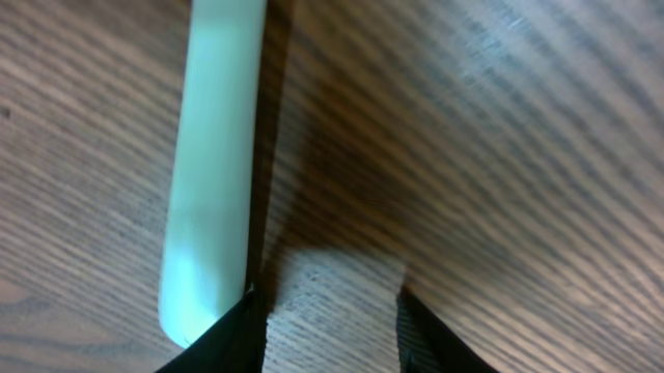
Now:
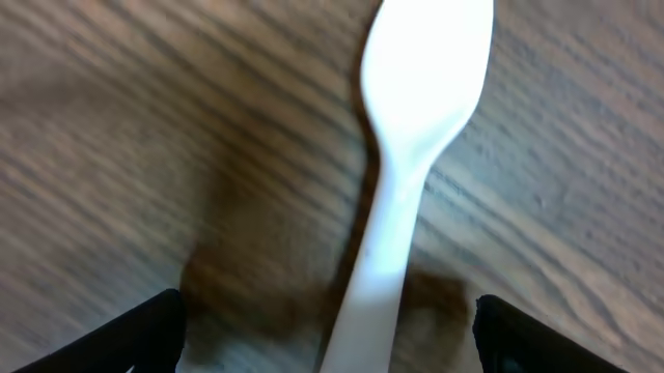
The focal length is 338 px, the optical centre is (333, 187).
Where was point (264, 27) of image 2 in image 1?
out of view
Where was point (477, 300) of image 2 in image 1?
on the gripper
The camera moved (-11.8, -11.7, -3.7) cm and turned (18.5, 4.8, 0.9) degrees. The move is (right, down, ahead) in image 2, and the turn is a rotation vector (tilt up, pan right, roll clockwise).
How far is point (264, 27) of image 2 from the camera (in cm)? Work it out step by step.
Match in image 1: out of view, so can't triangulate
Estimated depth ≈ 9.3 cm
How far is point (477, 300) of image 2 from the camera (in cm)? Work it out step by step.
Match in image 1: it moves with the camera, so can't triangulate
Estimated depth ≈ 9.9 cm
